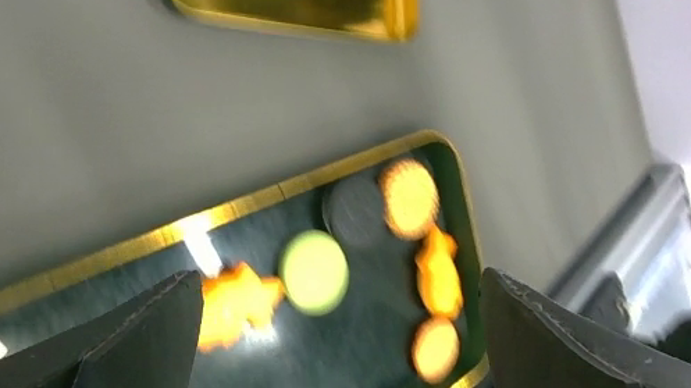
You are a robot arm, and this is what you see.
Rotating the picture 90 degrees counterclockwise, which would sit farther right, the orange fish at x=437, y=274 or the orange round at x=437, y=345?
the orange round
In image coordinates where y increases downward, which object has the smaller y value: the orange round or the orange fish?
the orange fish
